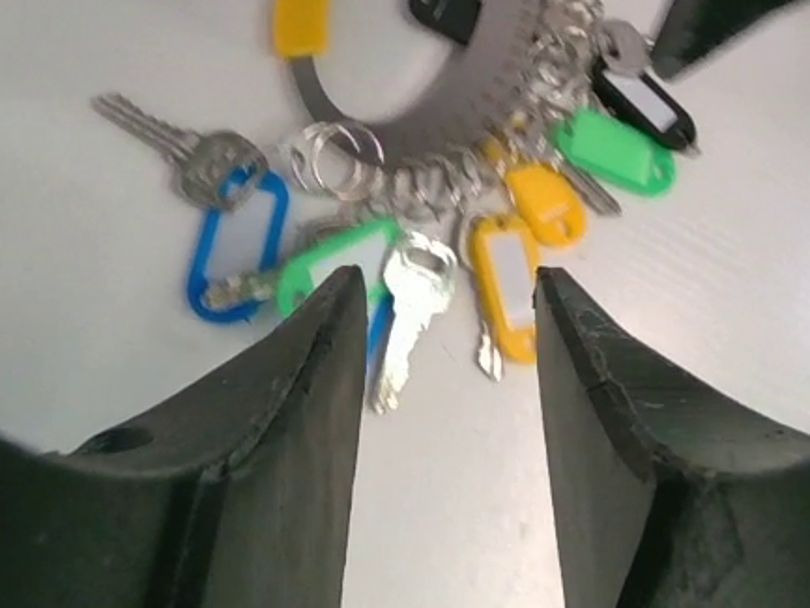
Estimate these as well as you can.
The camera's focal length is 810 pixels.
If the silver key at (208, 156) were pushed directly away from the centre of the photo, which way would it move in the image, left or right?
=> left
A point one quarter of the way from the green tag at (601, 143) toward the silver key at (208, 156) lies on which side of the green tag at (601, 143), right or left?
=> left
